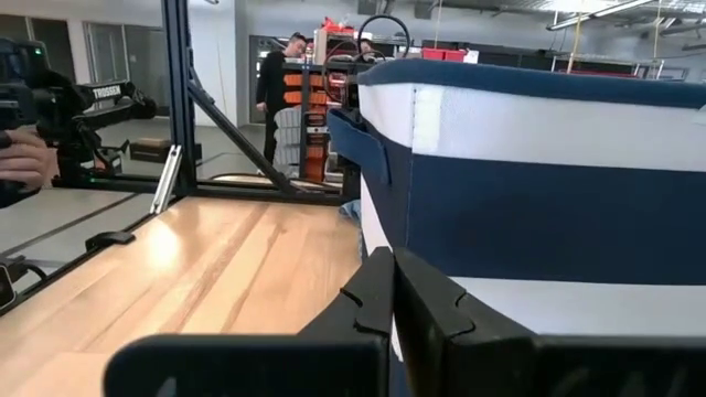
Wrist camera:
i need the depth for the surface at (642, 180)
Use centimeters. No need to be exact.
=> 18 cm, roughly.
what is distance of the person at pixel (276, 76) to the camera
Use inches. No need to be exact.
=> The camera is 108 in from the person at pixel (276, 76).
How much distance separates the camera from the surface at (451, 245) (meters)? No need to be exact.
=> That's 0.19 m.
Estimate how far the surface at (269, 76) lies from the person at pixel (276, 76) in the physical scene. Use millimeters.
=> It's about 52 mm.
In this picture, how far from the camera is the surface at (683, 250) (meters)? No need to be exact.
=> It's about 0.19 m away.
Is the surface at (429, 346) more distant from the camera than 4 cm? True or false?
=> true
